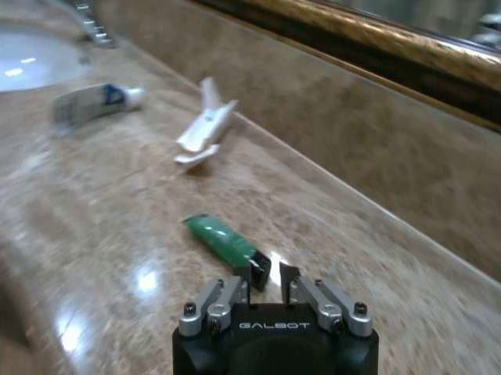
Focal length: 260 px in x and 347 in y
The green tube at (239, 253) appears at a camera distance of 25.1 cm.
